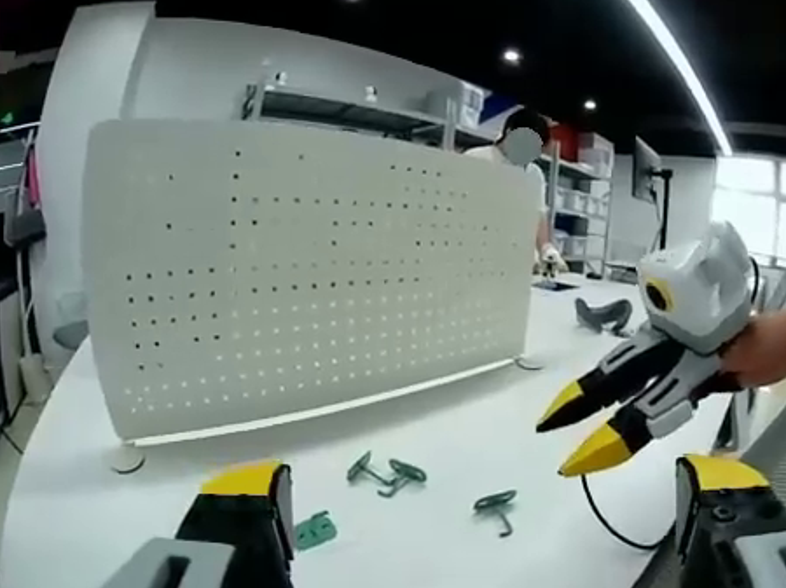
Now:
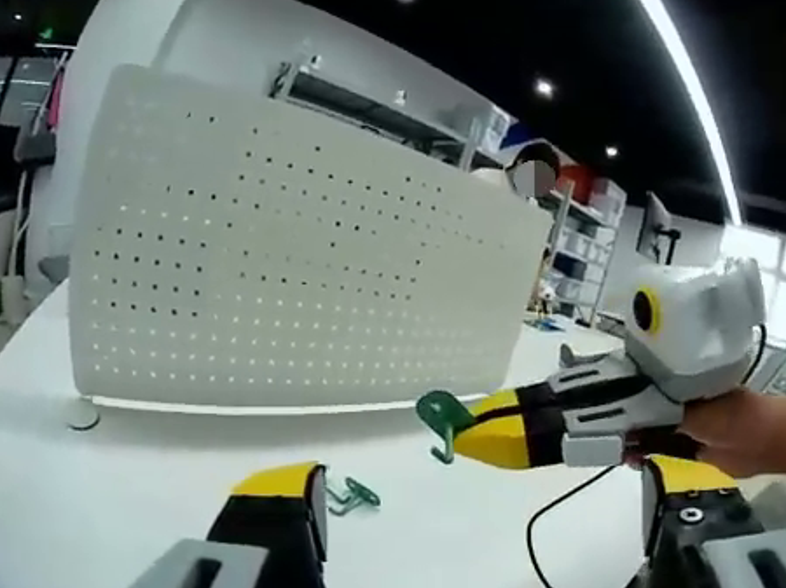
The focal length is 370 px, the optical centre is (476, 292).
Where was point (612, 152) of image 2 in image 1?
[590, 106]
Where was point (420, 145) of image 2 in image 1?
[401, 135]
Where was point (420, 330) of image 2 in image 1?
[433, 309]
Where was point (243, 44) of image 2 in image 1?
[205, 77]
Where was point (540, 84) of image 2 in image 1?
[508, 54]
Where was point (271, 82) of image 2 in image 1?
[240, 107]
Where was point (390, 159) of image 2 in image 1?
[375, 153]
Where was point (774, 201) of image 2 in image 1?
[761, 126]
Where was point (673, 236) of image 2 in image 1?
[666, 176]
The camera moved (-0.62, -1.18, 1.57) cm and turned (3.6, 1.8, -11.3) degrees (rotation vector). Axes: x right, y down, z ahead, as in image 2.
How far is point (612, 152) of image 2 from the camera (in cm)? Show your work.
Match in image 1: (590, 106)
Lens distortion: too large to triangulate
Depth by eye ≈ 448.7 cm
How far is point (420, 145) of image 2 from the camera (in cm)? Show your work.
Match in image 1: (401, 135)
Lens distortion: too large to triangulate
Depth by eye ≈ 308.5 cm
